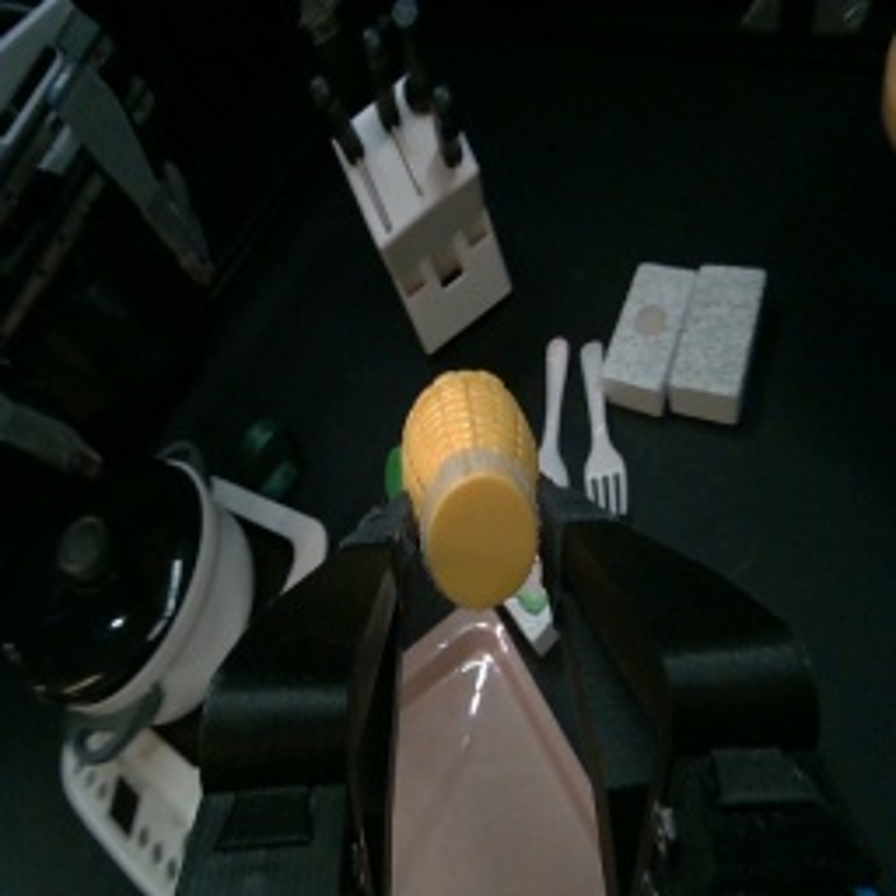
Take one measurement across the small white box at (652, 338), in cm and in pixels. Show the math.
True size ≈ 3.7 cm
Opposite edges: (616, 329), (677, 344)
Size in pixels = √((677 − 616)² + (344 − 329)²) = 63 px
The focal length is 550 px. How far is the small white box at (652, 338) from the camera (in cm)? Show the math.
Distance = focal length × true size / size in pixels = 550 × 3.7 / 63 = 32.3 cm
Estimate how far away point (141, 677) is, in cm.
29.5
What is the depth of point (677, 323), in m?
0.326
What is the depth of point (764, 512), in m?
0.277
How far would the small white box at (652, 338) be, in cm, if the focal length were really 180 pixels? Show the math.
Distance = focal length × true size / size in pixels = 180 × 3.7 / 63 = 10.6 cm
